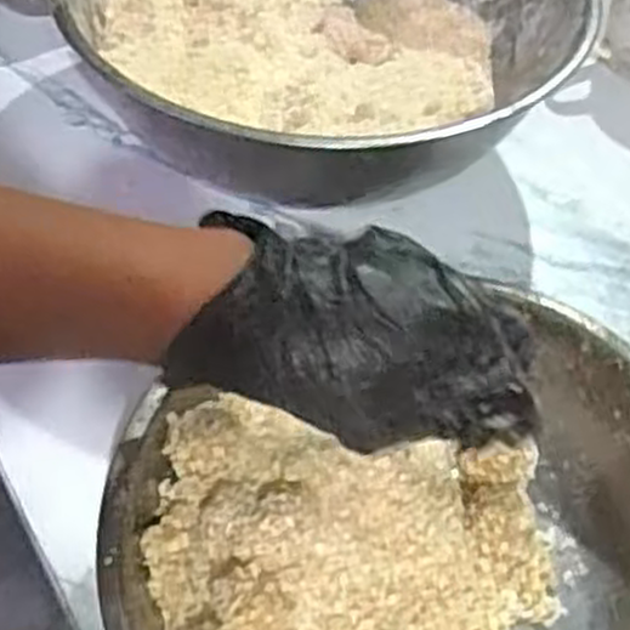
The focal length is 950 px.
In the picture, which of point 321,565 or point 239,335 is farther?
point 321,565

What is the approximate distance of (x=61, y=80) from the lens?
637 millimetres

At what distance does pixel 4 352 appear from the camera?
336 millimetres

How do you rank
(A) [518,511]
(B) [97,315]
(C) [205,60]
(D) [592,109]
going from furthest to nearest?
(D) [592,109]
(C) [205,60]
(A) [518,511]
(B) [97,315]

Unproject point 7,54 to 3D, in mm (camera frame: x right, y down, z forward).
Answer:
(-215, -182, 652)

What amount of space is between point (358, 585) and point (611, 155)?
0.365 metres

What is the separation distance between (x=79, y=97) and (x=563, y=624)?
425 mm

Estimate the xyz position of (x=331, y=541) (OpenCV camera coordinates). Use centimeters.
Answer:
(0.7, 8.6, 39.1)

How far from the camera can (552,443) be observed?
465mm

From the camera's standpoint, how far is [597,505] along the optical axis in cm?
45.1

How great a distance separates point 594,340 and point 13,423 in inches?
10.81

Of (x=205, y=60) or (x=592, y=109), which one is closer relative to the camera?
(x=205, y=60)

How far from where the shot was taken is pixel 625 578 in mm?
436

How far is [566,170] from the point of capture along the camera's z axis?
0.614 metres

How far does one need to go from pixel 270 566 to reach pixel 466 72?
0.370 meters

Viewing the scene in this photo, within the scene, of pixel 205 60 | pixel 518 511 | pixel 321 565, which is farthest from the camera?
pixel 205 60

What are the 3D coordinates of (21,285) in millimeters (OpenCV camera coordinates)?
(-99, -11, 326)

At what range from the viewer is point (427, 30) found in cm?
64.0

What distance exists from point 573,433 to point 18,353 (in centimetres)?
25.7

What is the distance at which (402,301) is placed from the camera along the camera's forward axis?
1.140 ft

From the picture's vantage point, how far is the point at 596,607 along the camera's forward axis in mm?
429

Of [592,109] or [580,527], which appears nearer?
[580,527]

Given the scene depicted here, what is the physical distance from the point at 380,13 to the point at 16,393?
1.190ft
